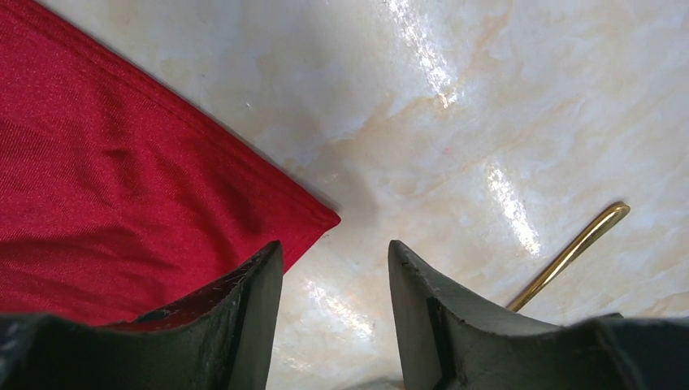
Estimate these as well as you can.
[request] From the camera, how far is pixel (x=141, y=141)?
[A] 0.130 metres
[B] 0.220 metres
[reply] A
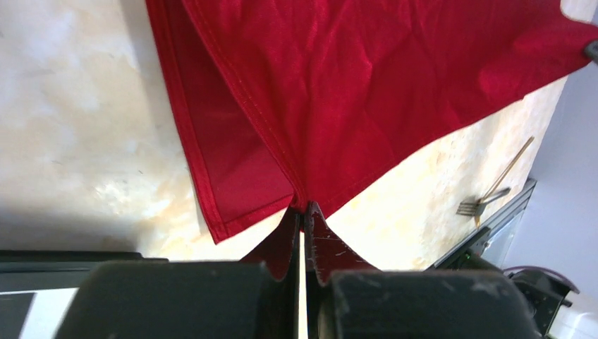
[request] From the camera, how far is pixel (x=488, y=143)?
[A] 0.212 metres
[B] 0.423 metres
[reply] B
